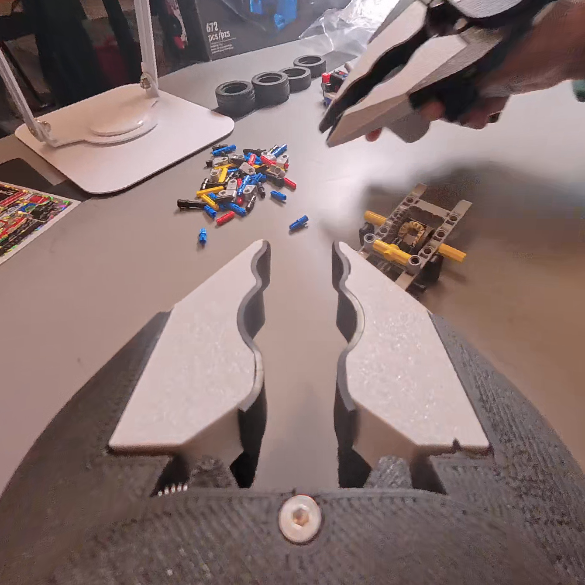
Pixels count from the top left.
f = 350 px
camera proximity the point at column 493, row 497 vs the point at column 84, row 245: the point at column 493, row 497
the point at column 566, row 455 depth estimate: 2.4 in
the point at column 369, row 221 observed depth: 9.5 in
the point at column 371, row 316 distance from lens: 3.7 in
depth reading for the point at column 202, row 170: 12.9 in
